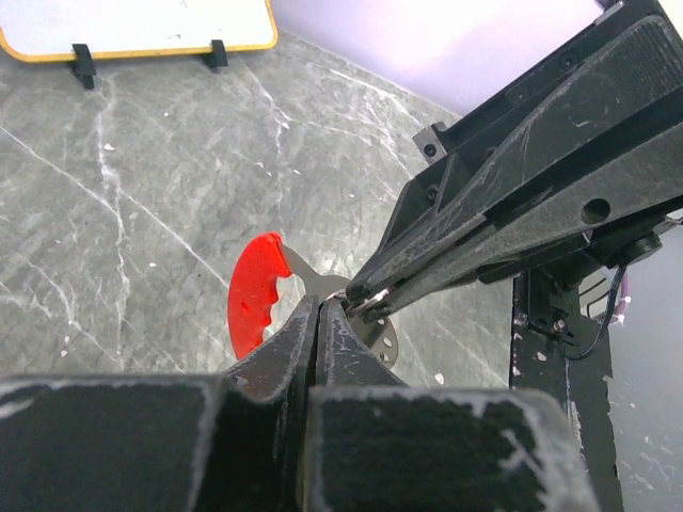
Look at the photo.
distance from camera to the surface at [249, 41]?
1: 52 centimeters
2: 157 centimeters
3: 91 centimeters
1
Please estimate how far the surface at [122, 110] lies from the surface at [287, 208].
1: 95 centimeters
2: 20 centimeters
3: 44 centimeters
2
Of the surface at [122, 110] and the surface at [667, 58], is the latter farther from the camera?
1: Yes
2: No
2
